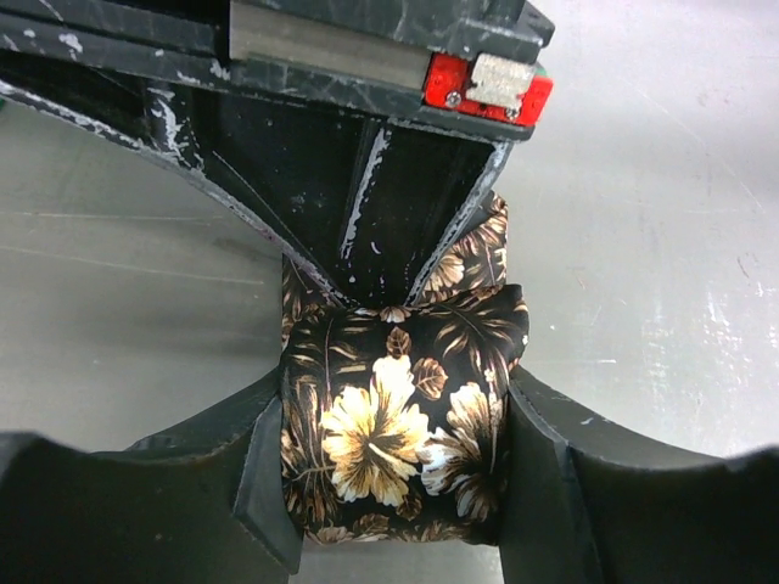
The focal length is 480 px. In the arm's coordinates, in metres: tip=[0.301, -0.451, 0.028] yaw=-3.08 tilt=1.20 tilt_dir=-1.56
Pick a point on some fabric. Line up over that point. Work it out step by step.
Fabric: pixel (393, 392)
Where the gripper would land: (398, 353)
Gap right in the image ≈ -0.006 m
Gap up in the image ≈ -0.017 m
Image right, in the arm's axes = (cos(yaw), sin(yaw)) = (cos(-3.08), sin(-3.08)) = (-0.998, -0.062)
Image up, in the arm's axes = (-sin(yaw), cos(yaw)) = (0.062, -0.998)
Move = gap right · image right + gap up · image up = -0.006 · (-0.998, -0.062) + (-0.017) · (0.062, -0.998) = (0.005, 0.017) m
Goal = tip + move = (0.301, -0.451) + (0.005, 0.017) = (0.306, -0.434) m
Length of the move = √(0.005² + 0.017²) = 0.018 m
Already lined up (within 0.02 m)? 0.018 < 0.02, so yes
